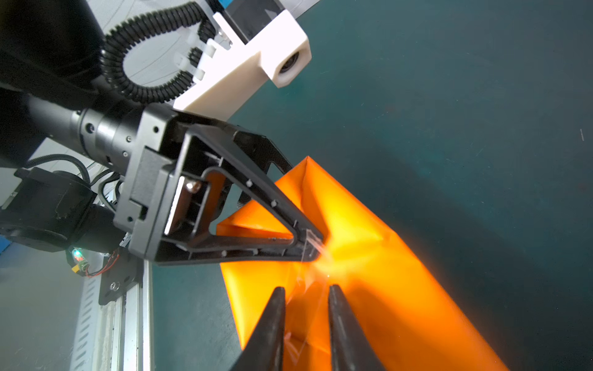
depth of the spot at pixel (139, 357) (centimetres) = 25
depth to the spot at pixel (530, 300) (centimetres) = 17
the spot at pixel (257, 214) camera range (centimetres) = 12
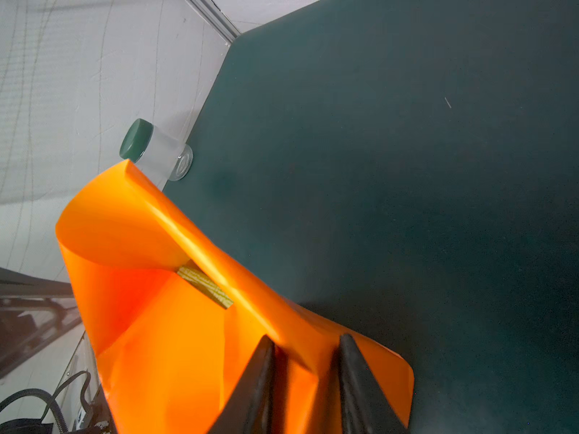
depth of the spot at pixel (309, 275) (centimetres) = 26
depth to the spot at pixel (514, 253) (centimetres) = 15
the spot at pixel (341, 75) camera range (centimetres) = 32
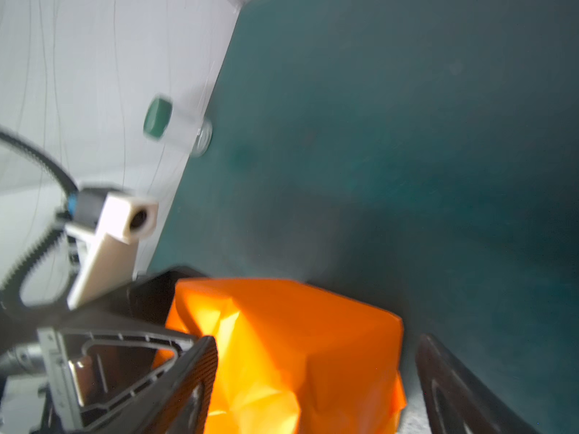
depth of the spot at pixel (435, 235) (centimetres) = 20
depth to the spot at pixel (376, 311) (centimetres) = 20
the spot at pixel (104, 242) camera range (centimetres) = 18
